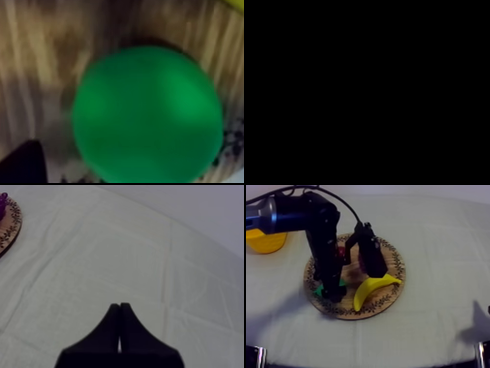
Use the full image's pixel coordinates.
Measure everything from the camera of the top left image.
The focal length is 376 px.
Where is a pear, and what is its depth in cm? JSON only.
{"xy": [147, 120], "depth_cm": 15.1}
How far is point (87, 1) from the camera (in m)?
0.19
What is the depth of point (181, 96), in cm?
15.1
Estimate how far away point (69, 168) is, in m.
0.23
